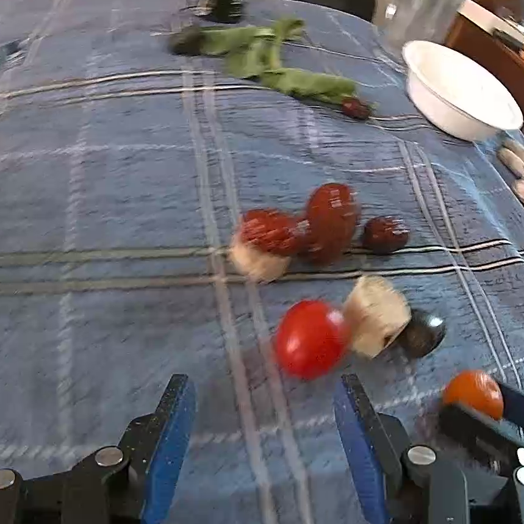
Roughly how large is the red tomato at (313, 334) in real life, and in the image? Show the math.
Physical size ≈ 3.3 cm
Edges: (285, 373), (334, 308)
Size in pixels = √((334 − 285)² + (373 − 308)²) = 81 px
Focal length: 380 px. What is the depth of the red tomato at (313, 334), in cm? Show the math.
Distance = focal length × physical size / size in pixels = 380 × 3.3 / 81 = 15.5 cm
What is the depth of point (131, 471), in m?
0.073
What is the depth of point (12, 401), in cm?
11.5
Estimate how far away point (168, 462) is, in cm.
8.3
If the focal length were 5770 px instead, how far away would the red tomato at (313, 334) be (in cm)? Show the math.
Distance = focal length × physical size / size in pixels = 5770 × 3.3 / 81 = 235.1 cm
